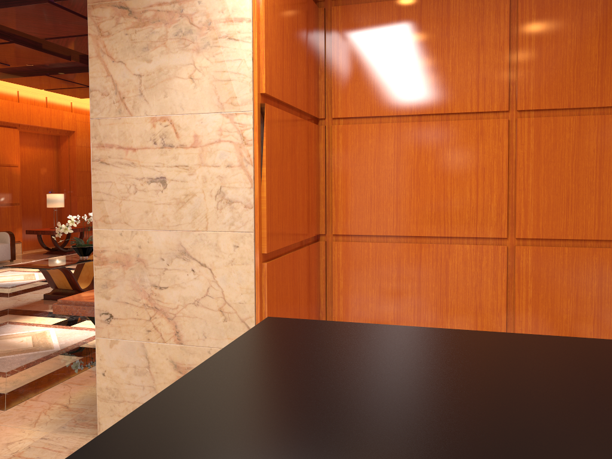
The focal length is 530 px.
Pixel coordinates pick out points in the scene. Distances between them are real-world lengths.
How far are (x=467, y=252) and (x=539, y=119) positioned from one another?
3.09 feet

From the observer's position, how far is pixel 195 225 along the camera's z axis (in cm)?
271

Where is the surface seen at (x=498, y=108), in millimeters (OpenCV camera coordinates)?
(1210, -629, 3334)

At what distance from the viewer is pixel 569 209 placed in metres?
3.25

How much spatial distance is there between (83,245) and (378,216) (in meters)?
4.79

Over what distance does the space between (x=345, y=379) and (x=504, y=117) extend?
295 cm

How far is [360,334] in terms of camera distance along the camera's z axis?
1.01 metres

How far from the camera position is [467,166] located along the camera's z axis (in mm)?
3399

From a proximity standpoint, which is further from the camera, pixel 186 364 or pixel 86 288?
pixel 86 288

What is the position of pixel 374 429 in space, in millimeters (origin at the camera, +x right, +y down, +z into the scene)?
(80, 258, 618)

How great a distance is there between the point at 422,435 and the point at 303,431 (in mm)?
136

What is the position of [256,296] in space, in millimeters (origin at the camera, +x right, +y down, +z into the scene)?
(-249, 438, 2643)

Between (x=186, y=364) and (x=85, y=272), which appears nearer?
(x=186, y=364)

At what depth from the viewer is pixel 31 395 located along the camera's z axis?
3637mm

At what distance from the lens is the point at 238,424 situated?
24.9 inches

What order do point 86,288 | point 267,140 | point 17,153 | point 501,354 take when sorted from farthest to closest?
point 17,153 → point 86,288 → point 267,140 → point 501,354

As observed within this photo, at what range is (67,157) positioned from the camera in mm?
12629

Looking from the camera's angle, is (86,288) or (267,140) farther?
(86,288)

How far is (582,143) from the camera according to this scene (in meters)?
3.21

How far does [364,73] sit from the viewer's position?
11.7 feet

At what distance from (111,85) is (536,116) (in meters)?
2.51

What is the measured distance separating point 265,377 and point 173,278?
2073 millimetres

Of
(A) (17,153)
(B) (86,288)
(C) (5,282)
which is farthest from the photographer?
(A) (17,153)
